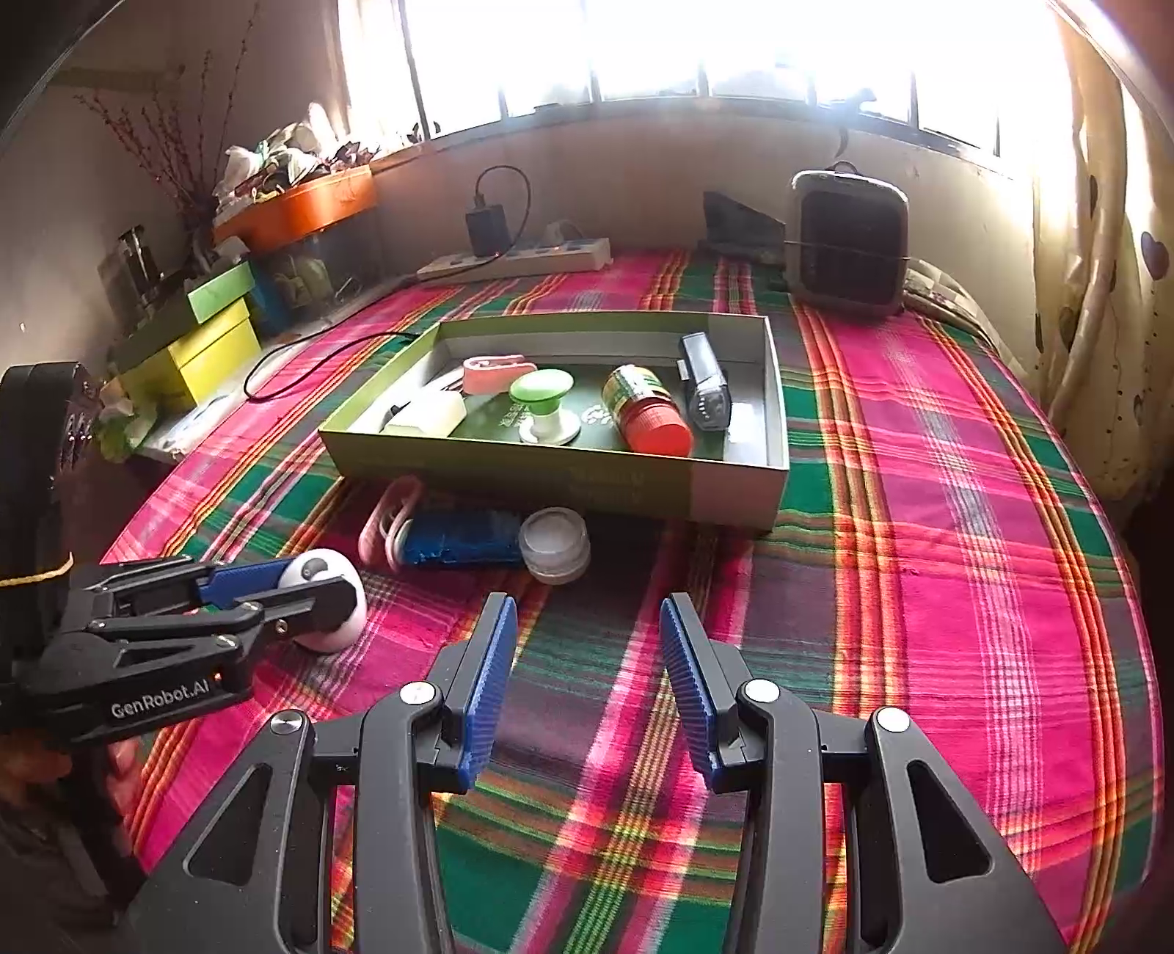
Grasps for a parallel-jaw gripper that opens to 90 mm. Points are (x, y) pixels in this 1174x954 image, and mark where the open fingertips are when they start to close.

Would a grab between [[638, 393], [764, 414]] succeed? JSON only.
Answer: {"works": false, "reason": "blocked"}

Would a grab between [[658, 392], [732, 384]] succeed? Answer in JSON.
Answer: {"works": true}

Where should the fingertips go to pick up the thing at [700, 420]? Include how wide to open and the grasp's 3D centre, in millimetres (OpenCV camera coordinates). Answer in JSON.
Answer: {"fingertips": [[663, 396], [732, 390]], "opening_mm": 42, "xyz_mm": [66, -58, 251]}

